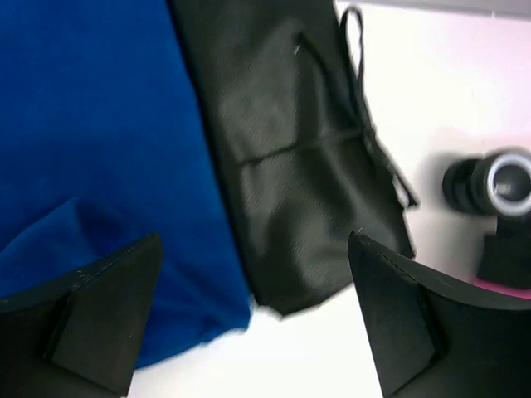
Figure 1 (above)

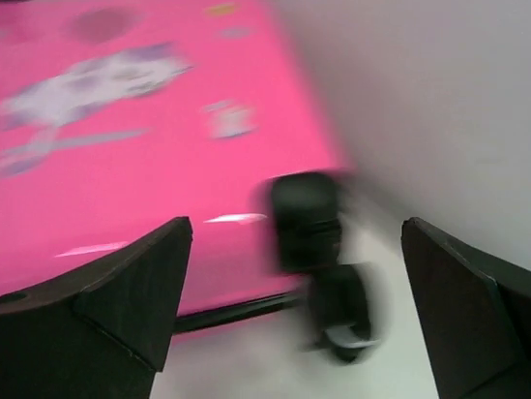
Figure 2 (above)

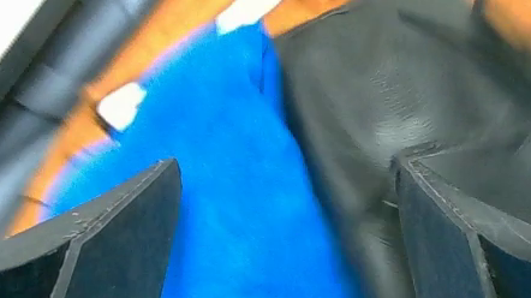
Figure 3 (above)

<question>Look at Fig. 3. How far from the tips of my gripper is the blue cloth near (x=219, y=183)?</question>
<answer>Around 3.7 cm, I'd say.</answer>
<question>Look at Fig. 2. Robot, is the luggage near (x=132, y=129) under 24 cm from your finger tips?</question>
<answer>Yes.</answer>
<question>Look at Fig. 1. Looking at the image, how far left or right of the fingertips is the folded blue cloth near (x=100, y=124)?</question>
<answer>Looks like 9.6 cm to the left.</answer>
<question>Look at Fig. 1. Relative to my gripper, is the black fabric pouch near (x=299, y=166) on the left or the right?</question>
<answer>Right.</answer>
